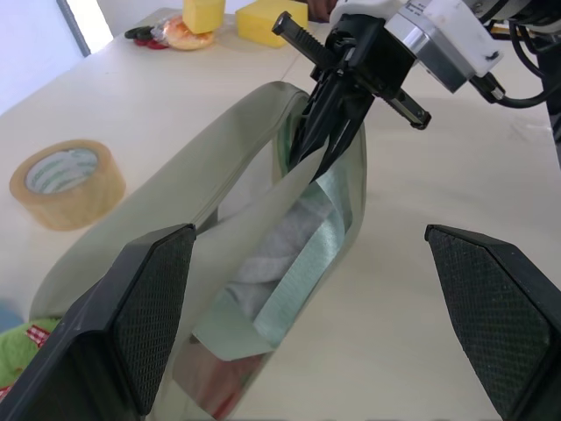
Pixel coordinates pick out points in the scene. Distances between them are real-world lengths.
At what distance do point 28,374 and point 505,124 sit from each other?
1.793ft

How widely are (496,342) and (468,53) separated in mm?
138

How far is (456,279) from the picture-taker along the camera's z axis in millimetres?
87

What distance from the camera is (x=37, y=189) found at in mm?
368

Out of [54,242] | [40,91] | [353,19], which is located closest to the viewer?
[353,19]

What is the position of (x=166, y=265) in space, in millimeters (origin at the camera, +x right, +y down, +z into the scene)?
(-26, 12, 80)

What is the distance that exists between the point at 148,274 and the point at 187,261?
27 millimetres

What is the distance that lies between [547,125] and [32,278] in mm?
634

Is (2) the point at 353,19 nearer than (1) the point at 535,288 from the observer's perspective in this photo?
No

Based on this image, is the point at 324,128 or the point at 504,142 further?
the point at 504,142

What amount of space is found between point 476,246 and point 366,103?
0.164 m

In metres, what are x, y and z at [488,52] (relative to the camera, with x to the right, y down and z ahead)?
(0.095, -0.074, 0.156)

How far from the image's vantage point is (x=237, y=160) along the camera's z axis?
0.190 m

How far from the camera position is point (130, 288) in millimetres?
63

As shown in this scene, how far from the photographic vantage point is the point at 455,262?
3.45 inches

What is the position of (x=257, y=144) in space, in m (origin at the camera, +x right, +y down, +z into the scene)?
(-0.013, -0.040, 0.198)

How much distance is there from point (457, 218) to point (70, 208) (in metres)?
0.394

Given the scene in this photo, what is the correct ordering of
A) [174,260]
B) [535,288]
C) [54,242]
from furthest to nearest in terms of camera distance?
[54,242]
[174,260]
[535,288]

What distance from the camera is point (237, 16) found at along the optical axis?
0.640 metres

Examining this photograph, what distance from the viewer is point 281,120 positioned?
209mm

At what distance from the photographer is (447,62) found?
0.160 m

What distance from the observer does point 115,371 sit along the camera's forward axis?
6.0cm

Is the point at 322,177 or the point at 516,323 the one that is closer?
the point at 516,323
